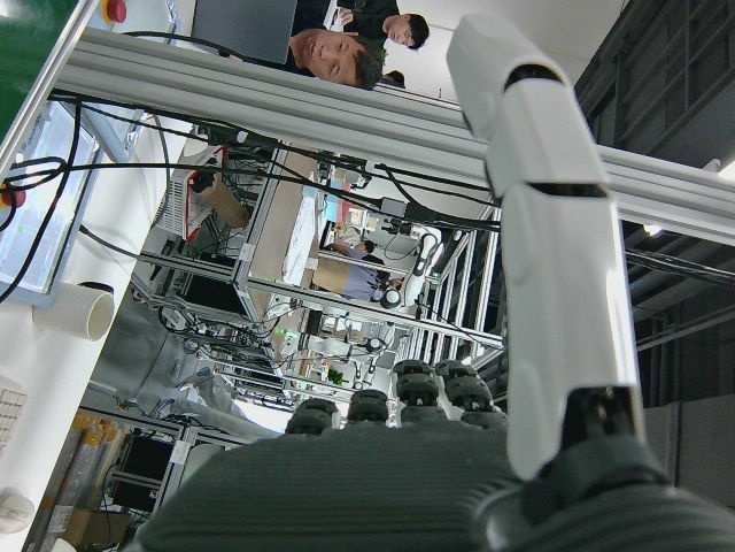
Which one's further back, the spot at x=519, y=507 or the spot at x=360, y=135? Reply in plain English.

Between the spot at x=519, y=507 and the spot at x=360, y=135, the more distant from the lens is the spot at x=360, y=135.

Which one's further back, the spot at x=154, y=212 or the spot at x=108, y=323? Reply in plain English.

Between the spot at x=154, y=212 and the spot at x=108, y=323, the more distant from the lens is the spot at x=154, y=212.

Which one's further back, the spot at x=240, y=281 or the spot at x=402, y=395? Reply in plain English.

Between the spot at x=240, y=281 and the spot at x=402, y=395, the more distant from the lens is the spot at x=240, y=281.

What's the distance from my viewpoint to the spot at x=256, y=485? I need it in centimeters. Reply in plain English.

The spot at x=256, y=485 sits 9.8 centimeters from the camera.

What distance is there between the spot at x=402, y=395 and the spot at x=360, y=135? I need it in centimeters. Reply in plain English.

The actual distance between the spot at x=402, y=395 and the spot at x=360, y=135 is close to 36.1 centimeters.

